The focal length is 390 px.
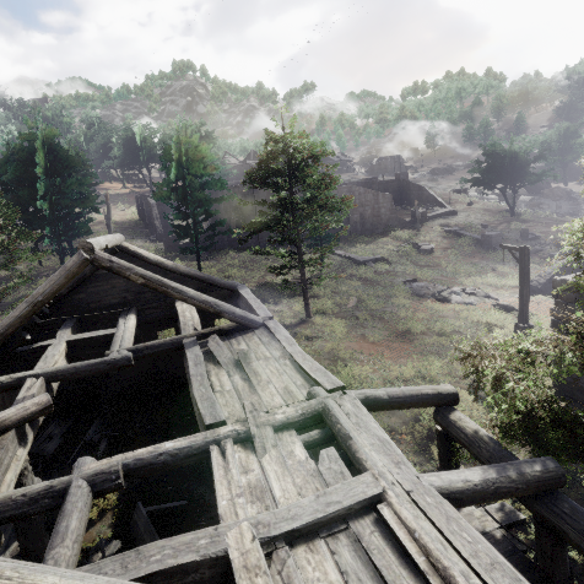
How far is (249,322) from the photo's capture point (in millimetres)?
11698

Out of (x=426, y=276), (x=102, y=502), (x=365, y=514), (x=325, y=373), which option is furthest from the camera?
(x=426, y=276)

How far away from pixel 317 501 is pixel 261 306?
8.15m

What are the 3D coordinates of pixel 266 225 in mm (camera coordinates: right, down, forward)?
(-1356, -3541, 20198)

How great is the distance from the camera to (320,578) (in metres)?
4.90

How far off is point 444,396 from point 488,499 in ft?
8.56

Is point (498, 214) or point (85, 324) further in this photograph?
point (498, 214)

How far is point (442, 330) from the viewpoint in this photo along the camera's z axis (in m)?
21.1

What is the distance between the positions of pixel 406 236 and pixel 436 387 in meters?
37.4

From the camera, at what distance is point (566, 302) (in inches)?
606

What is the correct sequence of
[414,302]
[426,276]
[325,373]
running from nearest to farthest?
[325,373] < [414,302] < [426,276]

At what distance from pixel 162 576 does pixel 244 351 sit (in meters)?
5.56

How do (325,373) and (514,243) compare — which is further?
(514,243)

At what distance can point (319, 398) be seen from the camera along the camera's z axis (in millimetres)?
7857

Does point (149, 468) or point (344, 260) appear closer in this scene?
point (149, 468)

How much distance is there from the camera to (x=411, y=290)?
27.9 meters

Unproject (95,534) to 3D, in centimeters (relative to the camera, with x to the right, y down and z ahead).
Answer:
(-529, 642, 1069)

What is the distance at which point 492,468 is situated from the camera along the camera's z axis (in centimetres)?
639

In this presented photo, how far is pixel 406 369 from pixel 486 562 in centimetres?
1235

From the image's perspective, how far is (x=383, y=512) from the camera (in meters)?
5.52

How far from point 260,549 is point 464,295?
24.1m

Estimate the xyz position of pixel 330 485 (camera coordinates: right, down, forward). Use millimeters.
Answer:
(529, 2782, 6121)

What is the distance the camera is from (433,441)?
45.5 ft
